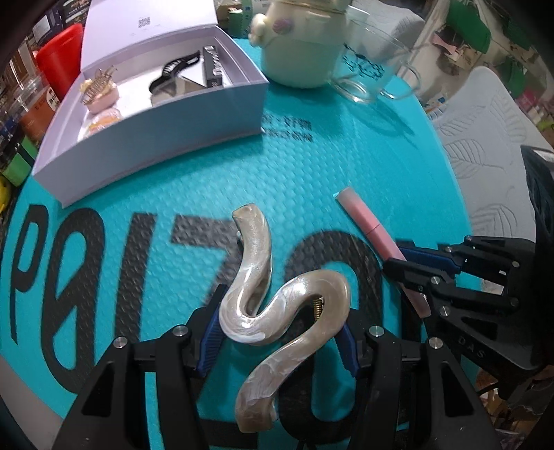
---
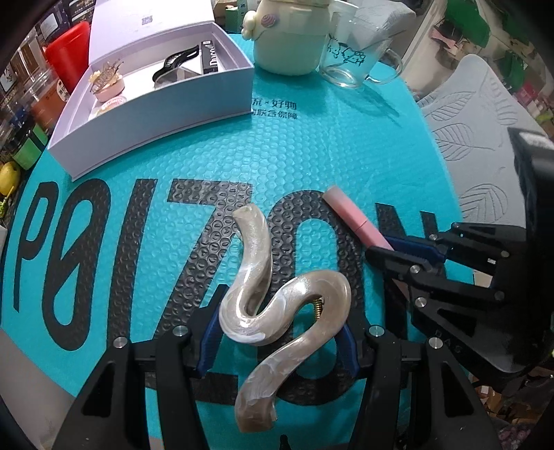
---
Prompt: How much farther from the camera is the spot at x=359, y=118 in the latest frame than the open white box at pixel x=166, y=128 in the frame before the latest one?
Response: 9.0 cm

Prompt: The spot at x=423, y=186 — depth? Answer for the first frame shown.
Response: 20.1 cm

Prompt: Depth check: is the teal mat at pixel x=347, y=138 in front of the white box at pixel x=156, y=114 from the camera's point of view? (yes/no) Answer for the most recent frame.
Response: no

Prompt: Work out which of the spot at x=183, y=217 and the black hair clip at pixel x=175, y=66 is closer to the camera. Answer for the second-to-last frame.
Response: the spot at x=183, y=217

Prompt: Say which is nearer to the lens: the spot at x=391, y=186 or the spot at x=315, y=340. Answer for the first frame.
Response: the spot at x=315, y=340

